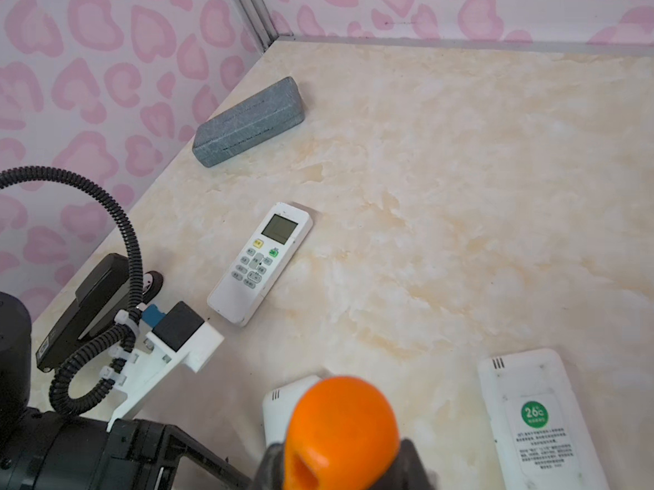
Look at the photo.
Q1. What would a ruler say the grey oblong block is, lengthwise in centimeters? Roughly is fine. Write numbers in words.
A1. Sixteen centimetres.

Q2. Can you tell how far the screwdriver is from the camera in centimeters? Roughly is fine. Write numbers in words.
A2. Seven centimetres.

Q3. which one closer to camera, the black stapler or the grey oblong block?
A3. The black stapler.

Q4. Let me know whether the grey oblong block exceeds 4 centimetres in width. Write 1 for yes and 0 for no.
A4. 1

